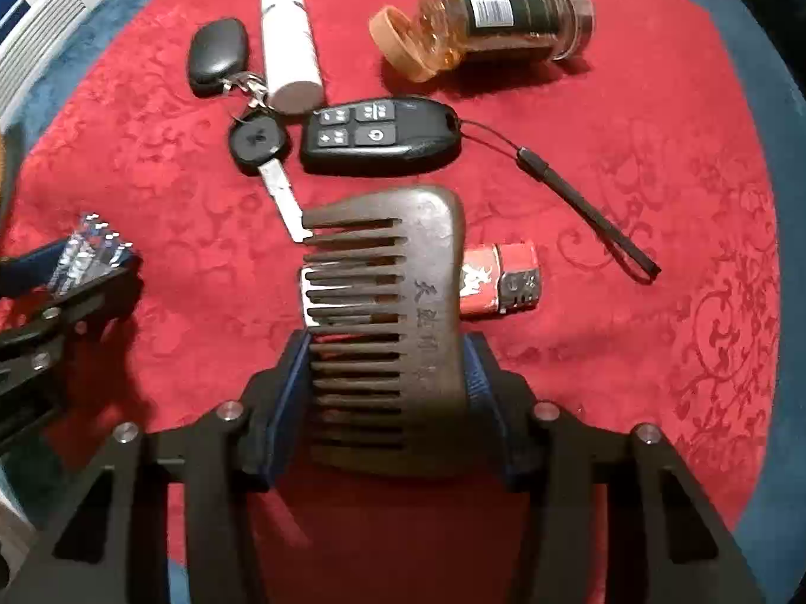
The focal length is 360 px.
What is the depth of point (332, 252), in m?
0.115
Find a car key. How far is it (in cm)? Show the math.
Pixel: (380, 136)
Endpoints: (301, 143), (460, 131)
Span in pixels = sqrt((460 - 301)^2 + (143 - 131)^2) = 159 px
Physical span: about 6.2 cm
Depth = focal length * physical span / span in pixels = 360 * 6.2 / 159 = 14.0 cm
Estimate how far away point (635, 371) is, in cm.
10.3
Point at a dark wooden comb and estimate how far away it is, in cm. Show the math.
Pixel: (383, 269)
Endpoints: (311, 333), (459, 330)
Span in pixels = sqrt((459 - 311)^2 + (333 - 330)^2) = 148 px
Physical span: about 4.6 cm
Depth = focal length * physical span / span in pixels = 360 * 4.6 / 148 = 11.2 cm
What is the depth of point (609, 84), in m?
0.142
